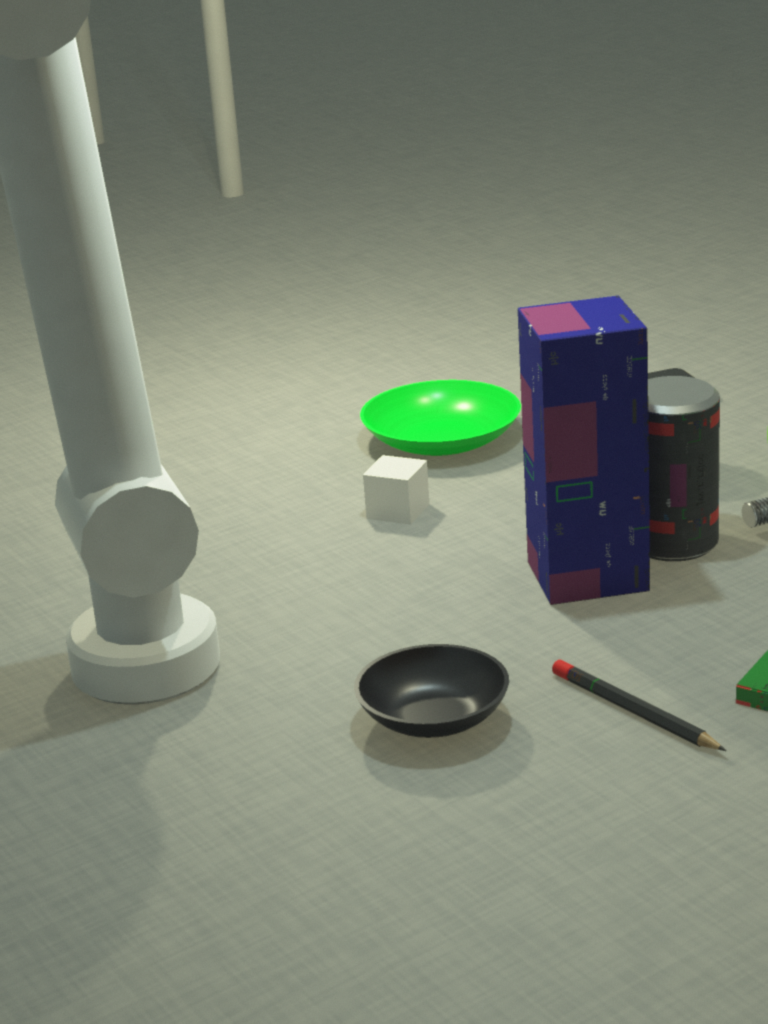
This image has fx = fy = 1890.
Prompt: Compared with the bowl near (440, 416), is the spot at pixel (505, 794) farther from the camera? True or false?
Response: false

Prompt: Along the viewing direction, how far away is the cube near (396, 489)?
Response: about 4.8 ft

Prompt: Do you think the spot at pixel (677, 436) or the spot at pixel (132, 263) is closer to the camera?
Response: the spot at pixel (677, 436)

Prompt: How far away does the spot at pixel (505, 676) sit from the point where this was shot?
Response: about 3.9 ft

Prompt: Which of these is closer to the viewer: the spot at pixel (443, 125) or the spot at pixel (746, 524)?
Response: the spot at pixel (746, 524)

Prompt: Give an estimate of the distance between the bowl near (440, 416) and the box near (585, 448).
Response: about 1.2 ft

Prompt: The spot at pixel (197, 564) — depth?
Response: about 4.7 ft

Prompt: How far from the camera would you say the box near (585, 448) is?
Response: about 4.2 ft

